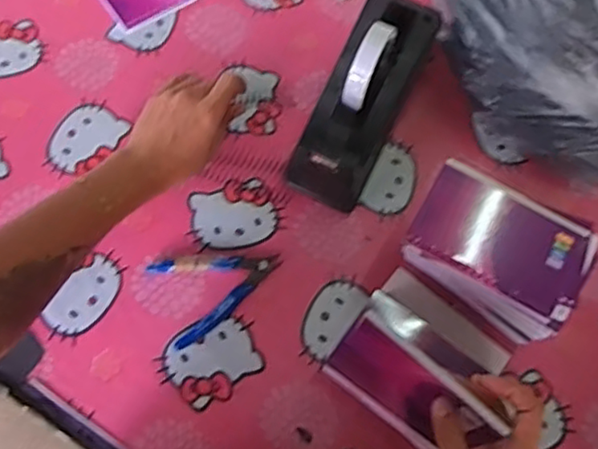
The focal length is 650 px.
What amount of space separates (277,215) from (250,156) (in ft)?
0.24

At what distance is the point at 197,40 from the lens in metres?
0.72

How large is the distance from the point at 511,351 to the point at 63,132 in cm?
50.2

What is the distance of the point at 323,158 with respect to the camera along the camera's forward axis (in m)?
0.58

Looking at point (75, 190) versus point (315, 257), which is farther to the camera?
point (315, 257)

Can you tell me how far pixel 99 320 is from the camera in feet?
2.02

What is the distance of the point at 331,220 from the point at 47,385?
30.6 cm

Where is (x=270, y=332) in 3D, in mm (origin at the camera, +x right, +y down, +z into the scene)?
(-27, 101, 614)

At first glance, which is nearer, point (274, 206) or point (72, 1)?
point (274, 206)

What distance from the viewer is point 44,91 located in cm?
69.7

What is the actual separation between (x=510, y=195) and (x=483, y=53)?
0.17 m

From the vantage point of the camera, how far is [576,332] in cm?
62.2

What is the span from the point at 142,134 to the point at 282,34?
0.752 feet

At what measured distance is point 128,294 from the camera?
2.041 feet

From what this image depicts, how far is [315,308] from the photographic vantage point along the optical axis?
62.2 cm

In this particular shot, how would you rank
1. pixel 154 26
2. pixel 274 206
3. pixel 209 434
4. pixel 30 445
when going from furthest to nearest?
pixel 30 445 > pixel 154 26 > pixel 274 206 > pixel 209 434

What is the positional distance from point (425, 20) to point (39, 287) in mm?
431

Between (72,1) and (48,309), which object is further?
(72,1)

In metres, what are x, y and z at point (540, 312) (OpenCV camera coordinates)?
(0.194, 0.070, 0.521)

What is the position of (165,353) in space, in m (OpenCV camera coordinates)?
(-0.123, 0.118, 0.605)

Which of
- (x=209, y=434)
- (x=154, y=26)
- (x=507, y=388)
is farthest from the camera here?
(x=154, y=26)

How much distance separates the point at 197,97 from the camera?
0.59 metres

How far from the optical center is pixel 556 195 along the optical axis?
2.205 ft
